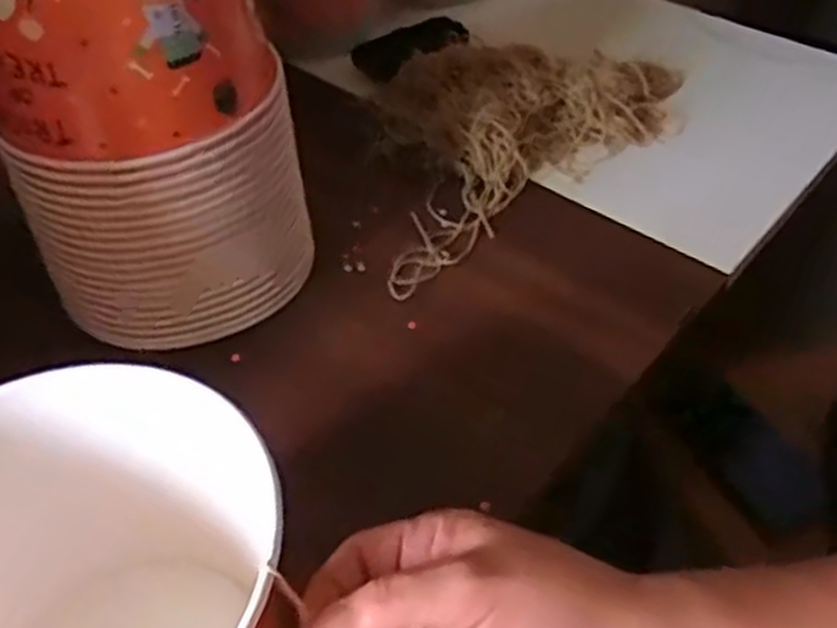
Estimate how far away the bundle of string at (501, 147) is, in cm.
69.1
